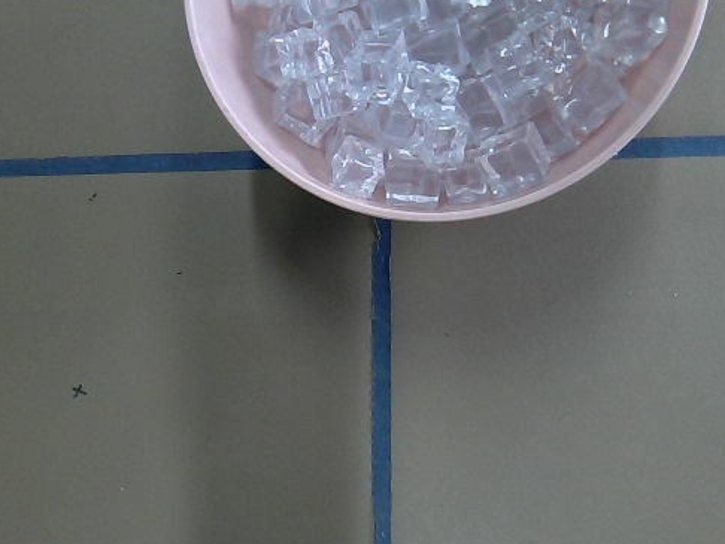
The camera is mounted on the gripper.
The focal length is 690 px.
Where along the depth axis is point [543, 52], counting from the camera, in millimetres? 302 millimetres
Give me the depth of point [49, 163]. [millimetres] 387 millimetres
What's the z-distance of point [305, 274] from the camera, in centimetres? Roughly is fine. 37 centimetres
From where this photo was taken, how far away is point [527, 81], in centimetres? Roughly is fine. 30 centimetres
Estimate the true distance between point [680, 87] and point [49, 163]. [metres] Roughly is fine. 0.34 metres
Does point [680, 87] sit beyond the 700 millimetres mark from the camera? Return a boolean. false
